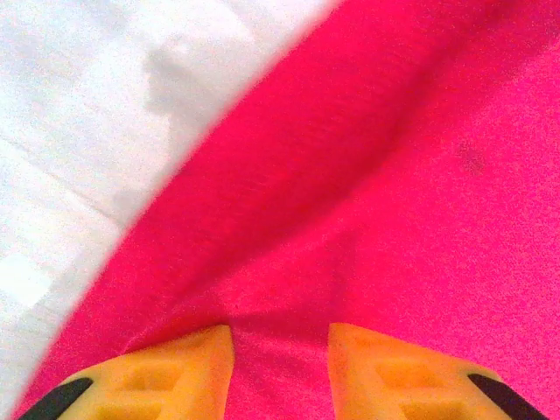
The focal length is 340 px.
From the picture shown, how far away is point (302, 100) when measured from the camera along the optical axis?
7.5 cm

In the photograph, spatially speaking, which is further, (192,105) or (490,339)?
(490,339)

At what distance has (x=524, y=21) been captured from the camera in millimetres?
74

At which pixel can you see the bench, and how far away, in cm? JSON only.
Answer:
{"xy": [71, 131], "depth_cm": 7.1}

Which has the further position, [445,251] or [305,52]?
[445,251]

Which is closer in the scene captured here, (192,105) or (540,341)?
(192,105)

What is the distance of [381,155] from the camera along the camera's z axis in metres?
0.080

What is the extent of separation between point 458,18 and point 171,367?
0.312 ft

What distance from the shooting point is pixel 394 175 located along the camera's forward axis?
3.24 inches

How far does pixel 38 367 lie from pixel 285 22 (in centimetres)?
10.1

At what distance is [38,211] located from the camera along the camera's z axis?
75 millimetres

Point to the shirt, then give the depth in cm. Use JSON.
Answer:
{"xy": [393, 219], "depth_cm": 8.7}

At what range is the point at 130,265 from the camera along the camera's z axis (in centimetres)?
8.1

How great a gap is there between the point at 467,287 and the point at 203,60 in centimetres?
9.3

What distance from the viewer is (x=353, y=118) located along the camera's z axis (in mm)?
77

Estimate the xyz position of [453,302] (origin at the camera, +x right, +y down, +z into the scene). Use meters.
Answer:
(0.052, 0.027, 0.100)

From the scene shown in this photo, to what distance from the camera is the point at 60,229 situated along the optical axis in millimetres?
77

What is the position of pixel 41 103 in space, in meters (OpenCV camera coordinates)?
(-0.047, -0.022, 0.069)

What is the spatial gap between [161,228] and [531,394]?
0.132 m
